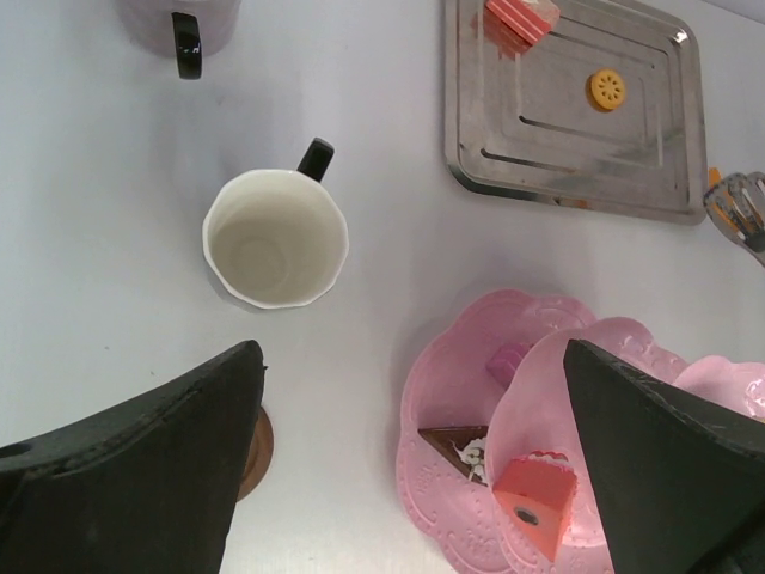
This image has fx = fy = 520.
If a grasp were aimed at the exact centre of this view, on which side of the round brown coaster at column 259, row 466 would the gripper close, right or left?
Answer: Right
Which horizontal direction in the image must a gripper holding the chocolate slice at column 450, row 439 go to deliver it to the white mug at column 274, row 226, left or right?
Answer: Left
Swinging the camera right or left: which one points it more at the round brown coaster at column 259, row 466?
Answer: Left
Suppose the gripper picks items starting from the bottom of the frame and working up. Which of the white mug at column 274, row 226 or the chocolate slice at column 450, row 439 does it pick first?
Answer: The chocolate slice
